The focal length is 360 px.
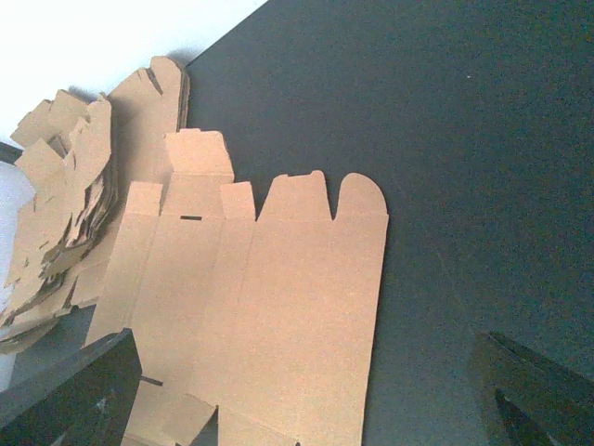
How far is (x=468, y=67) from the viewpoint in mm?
273

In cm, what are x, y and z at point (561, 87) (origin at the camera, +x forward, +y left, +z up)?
(22.9, -17.1, 8.7)

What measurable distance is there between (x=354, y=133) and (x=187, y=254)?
219mm

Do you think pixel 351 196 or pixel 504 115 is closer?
pixel 504 115

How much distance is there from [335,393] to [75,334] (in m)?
0.45

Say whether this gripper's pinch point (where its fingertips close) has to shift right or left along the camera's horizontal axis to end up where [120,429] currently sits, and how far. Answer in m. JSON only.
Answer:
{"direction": "left", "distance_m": 0.044}

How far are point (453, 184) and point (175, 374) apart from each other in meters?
0.31

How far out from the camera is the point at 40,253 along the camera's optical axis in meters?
0.64

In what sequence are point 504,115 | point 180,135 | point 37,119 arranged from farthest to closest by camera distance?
1. point 37,119
2. point 180,135
3. point 504,115

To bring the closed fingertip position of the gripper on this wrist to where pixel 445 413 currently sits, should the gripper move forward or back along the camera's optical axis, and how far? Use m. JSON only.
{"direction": "forward", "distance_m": 0.120}

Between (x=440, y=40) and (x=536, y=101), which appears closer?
(x=536, y=101)

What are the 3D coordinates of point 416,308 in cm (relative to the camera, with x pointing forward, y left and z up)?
(24.5, -8.3, -5.7)

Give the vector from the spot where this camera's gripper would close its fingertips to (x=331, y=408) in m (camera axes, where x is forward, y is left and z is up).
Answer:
(0.165, -0.025, -0.099)

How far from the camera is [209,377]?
34.2 cm

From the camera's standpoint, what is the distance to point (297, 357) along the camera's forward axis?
0.955 ft

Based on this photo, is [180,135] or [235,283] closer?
[235,283]

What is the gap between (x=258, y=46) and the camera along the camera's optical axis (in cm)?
46.3

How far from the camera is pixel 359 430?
24.3cm

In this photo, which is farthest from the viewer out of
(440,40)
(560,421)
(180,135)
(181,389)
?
(180,135)

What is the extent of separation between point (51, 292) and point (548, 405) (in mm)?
696

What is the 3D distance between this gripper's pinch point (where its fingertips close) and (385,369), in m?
0.17

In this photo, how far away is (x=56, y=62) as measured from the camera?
58.8 cm

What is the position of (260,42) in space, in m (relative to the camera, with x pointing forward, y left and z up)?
(0.463, 0.042, 0.233)

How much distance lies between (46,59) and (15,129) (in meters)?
0.25

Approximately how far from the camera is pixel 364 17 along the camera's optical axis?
359mm

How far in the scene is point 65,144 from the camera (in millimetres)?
725

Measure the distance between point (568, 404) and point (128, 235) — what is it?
1.441 ft
